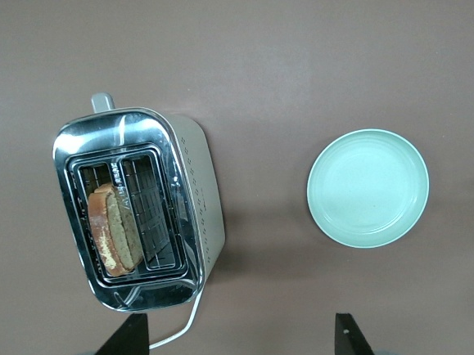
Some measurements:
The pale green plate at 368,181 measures 19.8 centimetres across.
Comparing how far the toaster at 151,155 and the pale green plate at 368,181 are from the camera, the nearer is the toaster.
